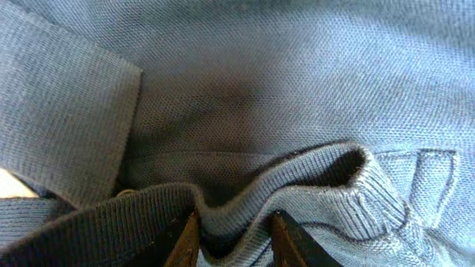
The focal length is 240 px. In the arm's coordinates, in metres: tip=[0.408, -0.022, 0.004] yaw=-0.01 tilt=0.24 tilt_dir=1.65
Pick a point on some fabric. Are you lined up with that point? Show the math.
Fabric: at (279, 81)
Going straight down, the gripper lands at: (235, 219)
Gap right in the image ≈ 0.015 m
Gap up in the image ≈ 0.053 m
Image right, in the arm's axes = (cos(yaw), sin(yaw)) = (cos(-0.01), sin(-0.01)) = (1.000, -0.010)
Image up, in the arm's axes = (-sin(yaw), cos(yaw)) = (0.010, 1.000)
Move = gap right * image right + gap up * image up = 0.015 * (1.000, -0.010) + 0.053 * (0.010, 1.000) = (0.016, 0.053) m
New position = tip + move = (0.408, -0.022) + (0.016, 0.053) = (0.424, 0.031) m
Distance to move = sqrt(0.016^2 + 0.053^2) = 0.055 m
Lined up (within 0.02 m)? 0.055 >= 0.02, so no
